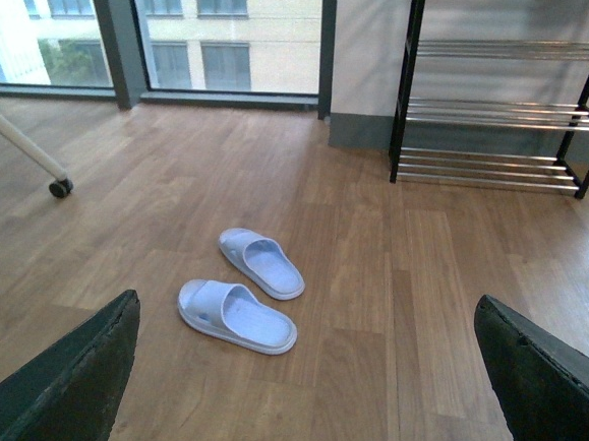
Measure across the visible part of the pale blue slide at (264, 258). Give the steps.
Physical size: about 10.1 cm
Opposite edges: (249, 277), (278, 243)
Apparent size = sqrt((278 - 249)^2 + (277 - 243)^2) = 45 px
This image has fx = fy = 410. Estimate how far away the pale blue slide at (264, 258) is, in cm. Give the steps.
Depth = focal length * physical size / apparent size = 410 * 10.1 / 45 = 92.0 cm
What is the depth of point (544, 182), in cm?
114.2
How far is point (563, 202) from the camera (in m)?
1.091
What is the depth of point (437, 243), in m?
0.951
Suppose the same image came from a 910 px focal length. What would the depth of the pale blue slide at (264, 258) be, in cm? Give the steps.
Depth = focal length * physical size / apparent size = 910 * 10.1 / 45 = 204.2 cm
